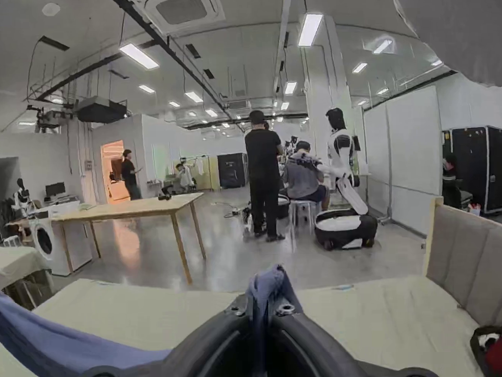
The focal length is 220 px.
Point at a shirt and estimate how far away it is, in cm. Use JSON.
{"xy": [261, 144], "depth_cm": 265.5}
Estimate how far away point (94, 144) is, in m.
6.095
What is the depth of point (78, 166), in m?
5.584
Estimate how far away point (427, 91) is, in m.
1.760
